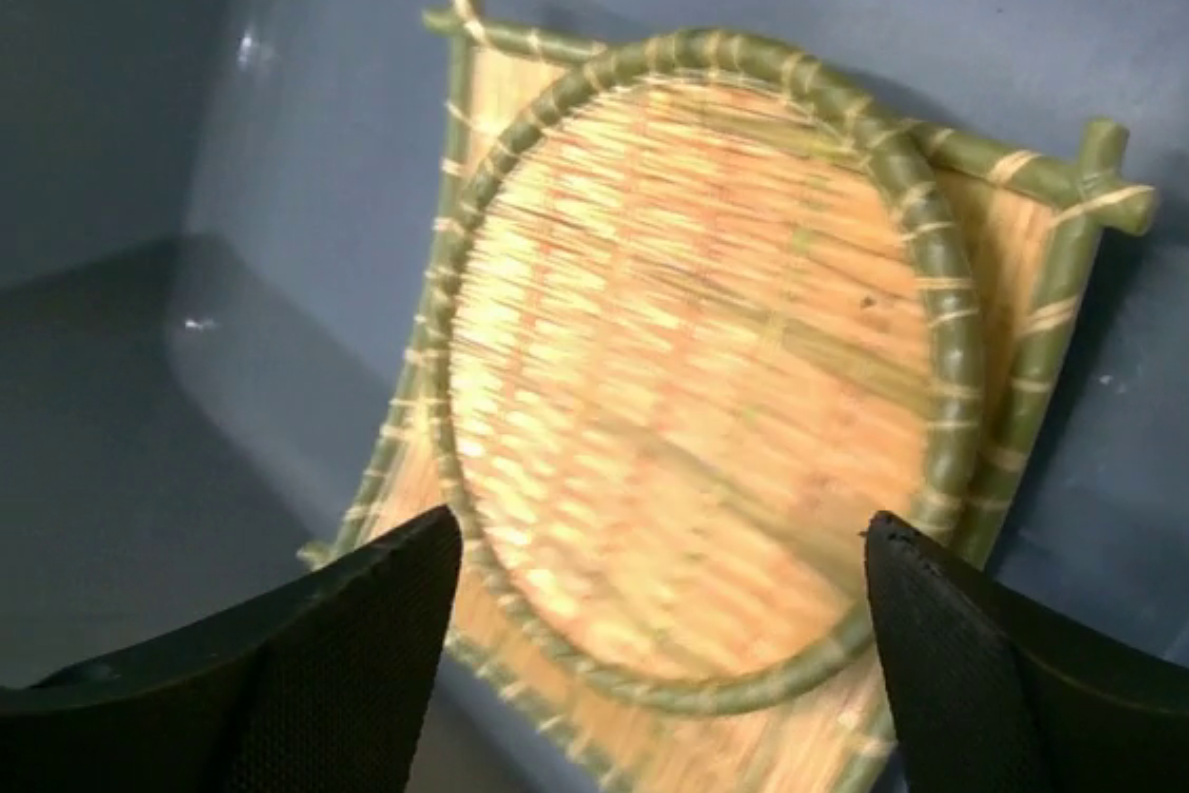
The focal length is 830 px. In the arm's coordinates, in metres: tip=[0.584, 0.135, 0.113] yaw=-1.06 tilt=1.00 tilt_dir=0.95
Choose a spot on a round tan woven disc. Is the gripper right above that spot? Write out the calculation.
Round tan woven disc: pixel (696, 363)
Where the gripper would land: (822, 497)
Gap right in the picture: about -0.040 m
Gap up in the picture: about 0.035 m
Picture right, in the arm's axes = (cos(yaw), sin(yaw)) = (cos(-1.06), sin(-1.06)) = (0.489, -0.872)
Picture up, in the arm's axes = (-sin(yaw), cos(yaw)) = (0.872, 0.489)
Move = gap right * picture right + gap up * picture up = -0.040 * (0.489, -0.872) + 0.035 * (0.872, 0.489) = (0.011, 0.052) m
New position = tip + move = (0.584, 0.135) + (0.011, 0.052) = (0.595, 0.187) m
Length of the move = sqrt(0.011^2 + 0.052^2) = 0.053 m
Lined up (within 0.02 m)? 0.053 >= 0.02, so no
